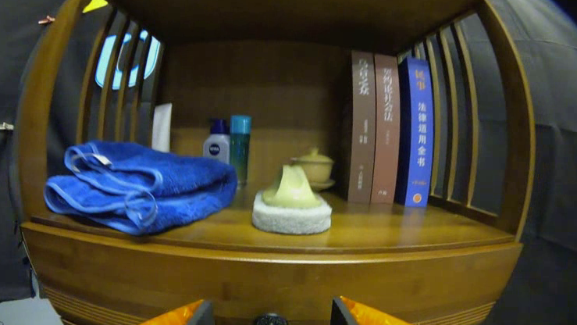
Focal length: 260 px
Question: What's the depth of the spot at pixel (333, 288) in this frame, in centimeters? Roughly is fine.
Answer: Estimated at 16 cm.

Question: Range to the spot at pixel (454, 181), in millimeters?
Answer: The camera is 332 mm from the spot at pixel (454, 181).

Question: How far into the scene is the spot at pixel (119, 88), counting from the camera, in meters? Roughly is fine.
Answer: Maybe 0.34 m.

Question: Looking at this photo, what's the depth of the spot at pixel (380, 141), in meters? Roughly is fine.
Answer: About 0.36 m.

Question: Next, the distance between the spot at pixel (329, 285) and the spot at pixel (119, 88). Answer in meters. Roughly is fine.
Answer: Around 0.43 m.

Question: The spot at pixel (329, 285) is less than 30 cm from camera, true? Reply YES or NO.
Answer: YES

